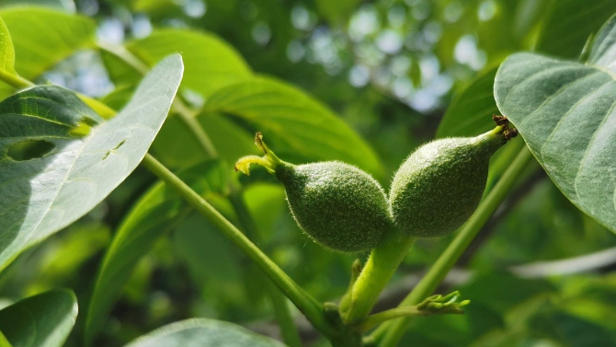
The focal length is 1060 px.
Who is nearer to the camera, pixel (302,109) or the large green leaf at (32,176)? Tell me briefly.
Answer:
The large green leaf at (32,176) is nearer.
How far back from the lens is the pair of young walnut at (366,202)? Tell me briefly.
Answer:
Somewhere near 0.201 meters.
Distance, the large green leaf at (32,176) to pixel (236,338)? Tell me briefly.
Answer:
The distance is about 0.061 meters.
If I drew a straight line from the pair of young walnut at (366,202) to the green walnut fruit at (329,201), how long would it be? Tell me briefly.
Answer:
Approximately 0.007 meters.
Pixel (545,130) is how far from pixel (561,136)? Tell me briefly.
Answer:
Best guess: 0.003 meters.
